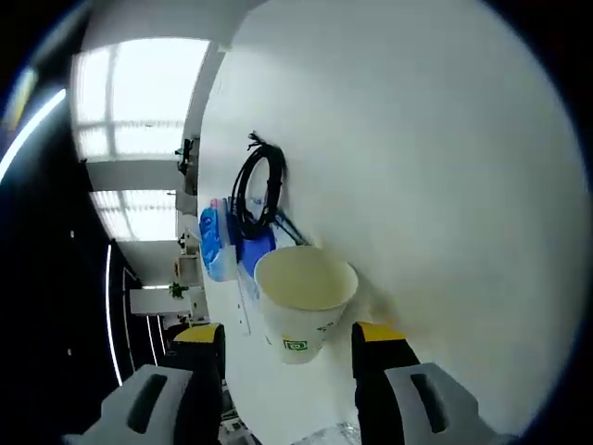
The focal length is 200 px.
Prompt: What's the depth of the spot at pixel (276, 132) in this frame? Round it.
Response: The camera is 26 cm from the spot at pixel (276, 132).

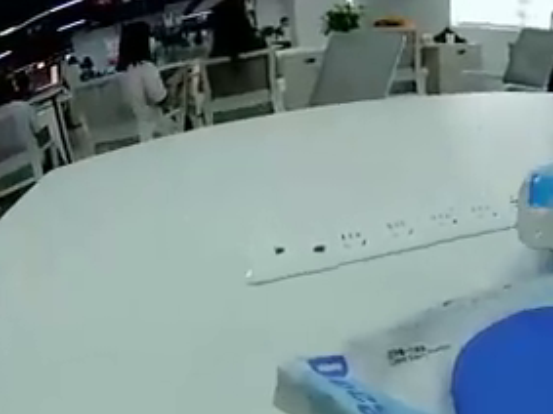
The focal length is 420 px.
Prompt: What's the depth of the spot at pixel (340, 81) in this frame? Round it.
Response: The camera is 112 cm from the spot at pixel (340, 81).

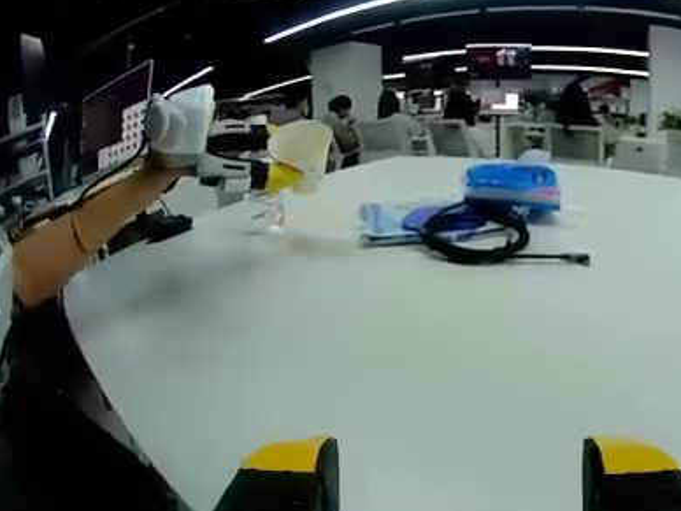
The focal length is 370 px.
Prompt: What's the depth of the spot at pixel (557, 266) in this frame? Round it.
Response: The camera is 33 cm from the spot at pixel (557, 266).

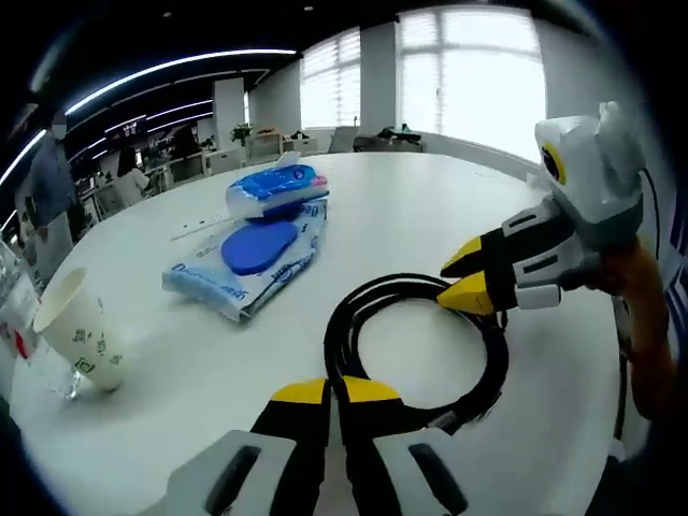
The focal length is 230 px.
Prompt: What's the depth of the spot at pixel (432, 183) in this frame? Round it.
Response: The camera is 57 cm from the spot at pixel (432, 183).

